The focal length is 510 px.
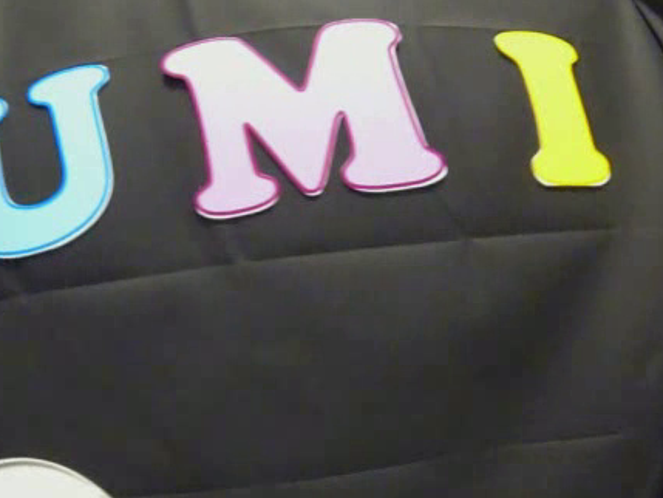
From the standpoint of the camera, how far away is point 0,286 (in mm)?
657

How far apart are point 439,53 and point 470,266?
1.273ft

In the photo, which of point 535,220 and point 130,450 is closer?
point 130,450

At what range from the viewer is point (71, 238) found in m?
0.68

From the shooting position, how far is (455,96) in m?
0.76

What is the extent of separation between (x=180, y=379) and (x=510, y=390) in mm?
521

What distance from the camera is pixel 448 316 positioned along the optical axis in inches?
29.32

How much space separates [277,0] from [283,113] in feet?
0.78

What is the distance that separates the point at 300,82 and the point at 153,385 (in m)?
0.57

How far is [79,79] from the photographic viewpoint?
0.69m

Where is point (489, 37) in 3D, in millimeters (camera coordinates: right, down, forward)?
(291, -417, 769)

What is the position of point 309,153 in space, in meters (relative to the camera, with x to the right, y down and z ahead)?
(-0.025, -0.158, 0.730)

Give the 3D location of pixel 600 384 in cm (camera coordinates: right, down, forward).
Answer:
(48.8, 22.9, 77.4)

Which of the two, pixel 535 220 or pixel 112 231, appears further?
pixel 535 220

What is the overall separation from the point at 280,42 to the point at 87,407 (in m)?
0.72

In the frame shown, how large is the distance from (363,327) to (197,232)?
0.28 meters

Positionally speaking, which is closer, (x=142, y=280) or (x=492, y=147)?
(x=142, y=280)

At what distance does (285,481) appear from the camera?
70.3cm

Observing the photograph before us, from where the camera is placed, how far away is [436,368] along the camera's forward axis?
2.424 feet

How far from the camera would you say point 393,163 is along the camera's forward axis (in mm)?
742

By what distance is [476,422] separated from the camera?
74.5 centimetres
